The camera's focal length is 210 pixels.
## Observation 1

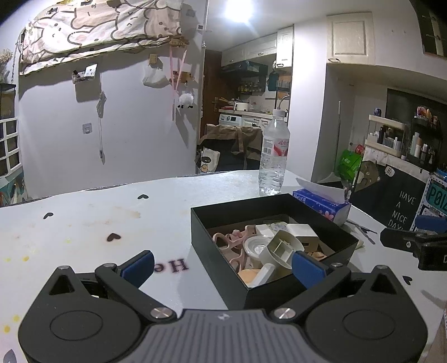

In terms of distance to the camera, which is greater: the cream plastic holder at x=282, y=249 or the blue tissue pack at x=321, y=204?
the blue tissue pack
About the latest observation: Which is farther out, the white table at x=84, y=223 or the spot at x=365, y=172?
the spot at x=365, y=172
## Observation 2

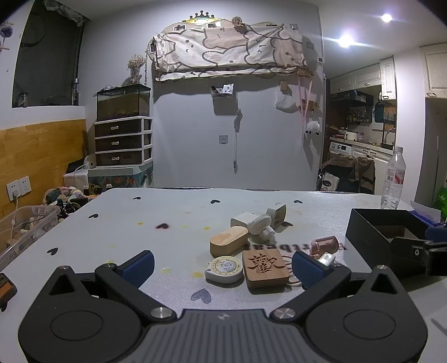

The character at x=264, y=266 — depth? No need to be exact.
0.30 m
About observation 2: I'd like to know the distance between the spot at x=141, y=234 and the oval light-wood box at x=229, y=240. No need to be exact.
0.20 m
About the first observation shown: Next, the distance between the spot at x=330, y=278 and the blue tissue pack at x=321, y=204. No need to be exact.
0.36 m
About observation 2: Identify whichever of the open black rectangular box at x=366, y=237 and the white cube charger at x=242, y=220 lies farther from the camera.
the white cube charger
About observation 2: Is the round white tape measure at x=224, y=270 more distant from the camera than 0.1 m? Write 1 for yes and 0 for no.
1
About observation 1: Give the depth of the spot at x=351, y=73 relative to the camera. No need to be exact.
1.29 m
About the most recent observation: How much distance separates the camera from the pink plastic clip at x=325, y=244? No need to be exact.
0.32 m
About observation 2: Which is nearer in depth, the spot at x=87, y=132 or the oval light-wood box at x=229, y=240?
the oval light-wood box at x=229, y=240
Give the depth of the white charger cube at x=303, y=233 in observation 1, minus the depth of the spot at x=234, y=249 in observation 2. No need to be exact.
-0.07 m
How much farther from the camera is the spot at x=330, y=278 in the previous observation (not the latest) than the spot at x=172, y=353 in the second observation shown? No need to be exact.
0.04 m
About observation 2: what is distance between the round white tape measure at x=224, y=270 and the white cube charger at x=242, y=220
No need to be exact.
0.15 m
